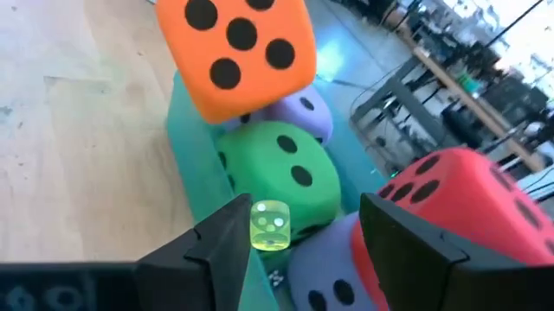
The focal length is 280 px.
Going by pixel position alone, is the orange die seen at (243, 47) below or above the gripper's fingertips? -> above
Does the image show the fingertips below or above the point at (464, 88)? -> below
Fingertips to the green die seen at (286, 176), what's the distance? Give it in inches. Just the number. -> 2.7
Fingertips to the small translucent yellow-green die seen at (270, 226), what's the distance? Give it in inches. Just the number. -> 0.6
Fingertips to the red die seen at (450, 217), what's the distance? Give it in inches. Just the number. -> 2.6
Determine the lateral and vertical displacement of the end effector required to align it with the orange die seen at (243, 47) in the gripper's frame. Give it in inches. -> 1.1 left, 2.3 up
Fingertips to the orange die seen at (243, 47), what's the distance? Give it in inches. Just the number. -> 3.5
